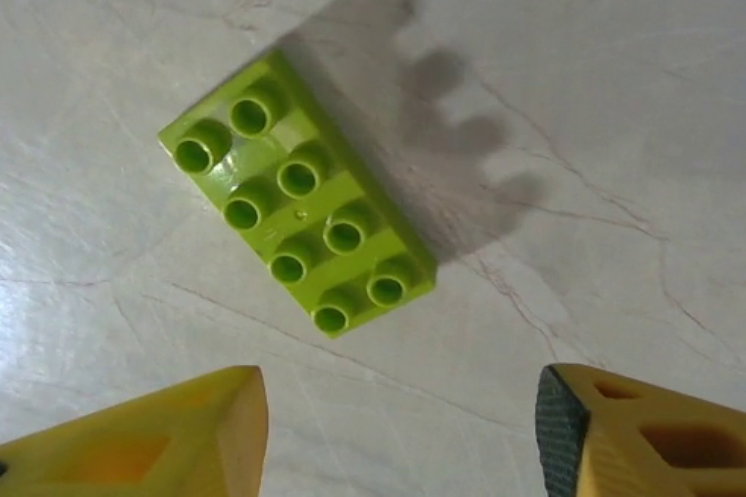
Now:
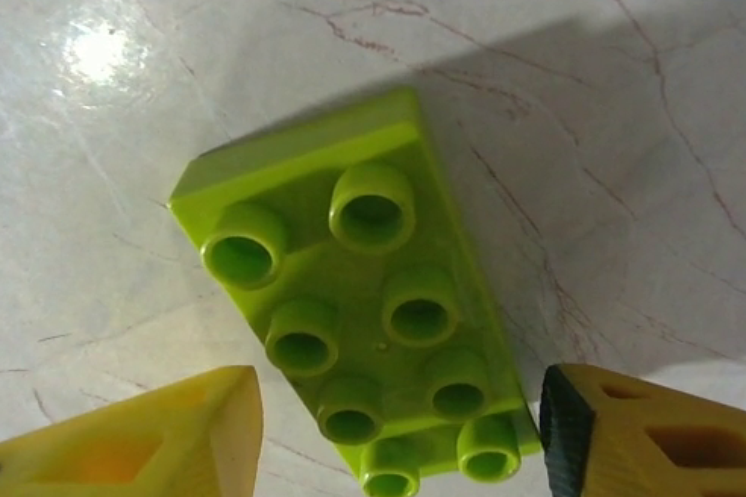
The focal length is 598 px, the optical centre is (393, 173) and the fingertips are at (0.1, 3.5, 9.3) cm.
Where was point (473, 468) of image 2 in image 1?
[378, 294]
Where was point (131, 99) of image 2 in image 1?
[134, 83]
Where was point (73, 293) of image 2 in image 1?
[125, 217]
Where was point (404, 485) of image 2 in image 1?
[342, 321]
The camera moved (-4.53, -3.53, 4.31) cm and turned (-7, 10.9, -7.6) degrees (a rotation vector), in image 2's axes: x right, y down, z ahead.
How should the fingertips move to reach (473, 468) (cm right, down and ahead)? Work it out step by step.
Same point in image 1: (378, 294)
Lens distortion: small
With the camera's turn undone = (378, 294) rotated by (7, -10.9, 7.6) degrees = (252, 211)
Disparity in y = 211 − 468 = -257 px
Pixels from centre = 211 − 173 = 38 px
Depth = (focal length × move down − pixels from centre × move ahead) ÷ disparity = (598 × (-3.53) − 38 × 4.31) ÷ (-257) = (-2110.94 − 163.78) ÷ (-257) = -2274.72 ÷ (-257) = 8.9 cm
Right of the camera = (x − centre x) × depth ÷ focal length = (473 − 393) × 8.9 ÷ 598 = 1.2 cm
Down from the camera = (y − centre y) × depth ÷ focal length = (468 − 173) × 8.9 ÷ 598 = 4.4 cm
Offset = (right, down, depth) − fingertips = (1.2, 4.4, 8.9) − (0.1, 3.5, 9.3) = (1.1, 0.9, -0.4) cm
Is that point where the fingertips would close? yes
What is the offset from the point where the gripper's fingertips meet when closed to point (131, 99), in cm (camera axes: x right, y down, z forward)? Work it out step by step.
Same point in image 1: (134, 83)
Lens distortion: small
With the camera's turn undone = (134, 83) rotated by (7, -10.9, 7.6) degrees = (-4, -55)
Disparity in y = -55 − 99 = -154 px
Pixels from centre = -55 − 173 = -228 px
Depth = (focal length × move down − pixels from centre × move ahead) ÷ disparity = (598 × (-3.53) − (-228) × 4.31) ÷ (-154) = (-2110.94 − (-982.68)) ÷ (-154) = -1128.26 ÷ (-154) = 7.3 cm
Right of the camera = (x − centre x) × depth ÷ focal length = (131 − 393) × 7.3 ÷ 598 = -3.2 cm
Down from the camera = (y − centre y) × depth ÷ focal length = (99 − 173) × 7.3 ÷ 598 = -0.9 cm
Offset = (right, down, depth) − fingertips = (-3.2, -0.9, 7.3) − (0.1, 3.5, 9.3) = (-3.3, -4.4, -2.0) cm
Is that point where the fingertips would close? no
